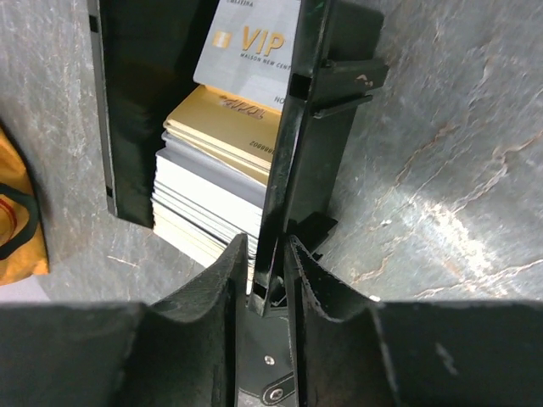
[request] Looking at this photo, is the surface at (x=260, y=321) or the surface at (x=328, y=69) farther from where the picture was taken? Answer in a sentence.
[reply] Between the surface at (x=260, y=321) and the surface at (x=328, y=69), the one lying at greater depth is the surface at (x=260, y=321).
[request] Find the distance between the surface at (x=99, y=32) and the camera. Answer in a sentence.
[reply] The camera sees the surface at (x=99, y=32) at a depth of 6in.
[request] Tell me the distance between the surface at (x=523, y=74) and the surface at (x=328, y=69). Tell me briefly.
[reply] The surface at (x=523, y=74) and the surface at (x=328, y=69) are 3in apart.
